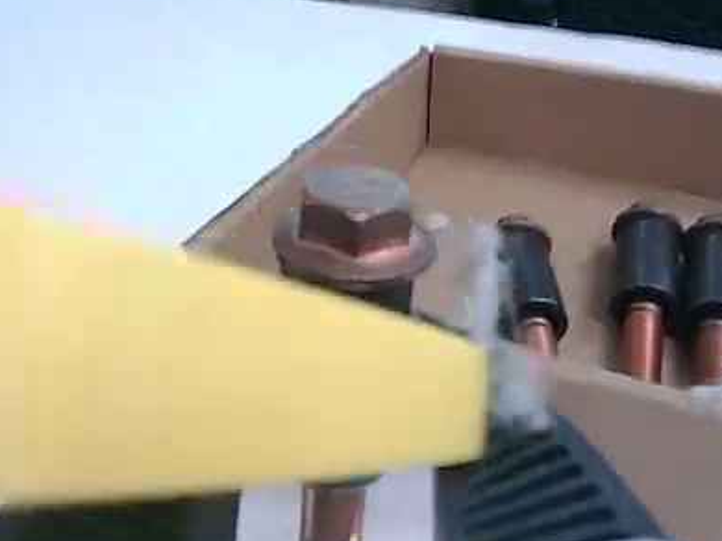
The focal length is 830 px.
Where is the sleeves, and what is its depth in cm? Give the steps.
Location: (647, 249)
Opposite edges: (616, 268), (681, 266)
Size in pixels = sqrt((681 - 616)^2 + (268 - 266)^2) = 65 px
Physical size: about 1.7 cm
Distance = focal length * physical size / size in pixels = 830 * 1.7 / 65 = 21.7 cm
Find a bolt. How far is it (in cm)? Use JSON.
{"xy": [354, 236], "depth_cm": 10.4}
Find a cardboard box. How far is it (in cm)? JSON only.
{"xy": [647, 125], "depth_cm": 27.6}
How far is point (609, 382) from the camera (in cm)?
15.9
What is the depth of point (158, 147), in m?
0.359
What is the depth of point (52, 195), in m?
0.326
